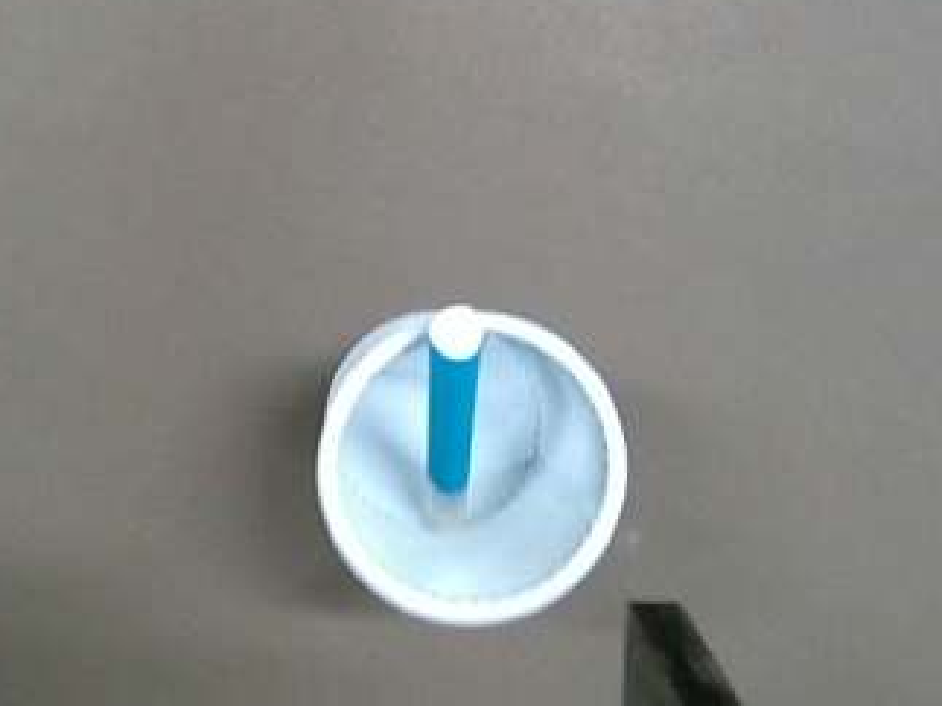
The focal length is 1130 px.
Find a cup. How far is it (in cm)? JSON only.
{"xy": [543, 517], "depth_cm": 37.9}
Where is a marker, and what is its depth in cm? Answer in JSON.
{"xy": [453, 409], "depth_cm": 33.5}
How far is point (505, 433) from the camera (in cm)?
42.1
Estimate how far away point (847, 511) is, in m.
0.432
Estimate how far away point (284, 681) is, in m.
0.423
